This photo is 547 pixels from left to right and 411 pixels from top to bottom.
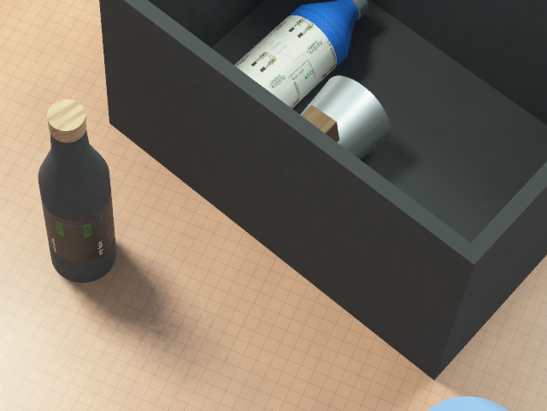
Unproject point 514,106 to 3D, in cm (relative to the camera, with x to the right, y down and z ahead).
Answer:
(23.7, -9.7, 150.4)

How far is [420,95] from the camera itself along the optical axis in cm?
150.5

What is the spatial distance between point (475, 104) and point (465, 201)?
11.3cm

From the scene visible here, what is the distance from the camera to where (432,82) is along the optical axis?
1513 millimetres

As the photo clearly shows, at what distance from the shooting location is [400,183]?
1.45 m

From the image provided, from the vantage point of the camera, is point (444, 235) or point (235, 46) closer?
point (444, 235)

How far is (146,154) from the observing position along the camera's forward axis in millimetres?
1459

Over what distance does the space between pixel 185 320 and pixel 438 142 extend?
308 millimetres

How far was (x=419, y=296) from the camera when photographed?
49.83 inches

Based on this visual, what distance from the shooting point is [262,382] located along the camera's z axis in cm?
134.7

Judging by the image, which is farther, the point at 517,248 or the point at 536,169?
the point at 536,169

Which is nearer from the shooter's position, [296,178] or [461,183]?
[296,178]

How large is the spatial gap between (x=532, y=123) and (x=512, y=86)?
0.04m

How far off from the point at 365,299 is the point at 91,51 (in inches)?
15.44

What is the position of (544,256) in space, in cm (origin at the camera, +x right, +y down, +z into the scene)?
(25.3, 4.7, 142.2)

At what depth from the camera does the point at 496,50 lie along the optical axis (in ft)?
4.82

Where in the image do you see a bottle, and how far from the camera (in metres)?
(76, 198), 1.262 metres

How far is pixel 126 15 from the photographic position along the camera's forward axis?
129.3 cm
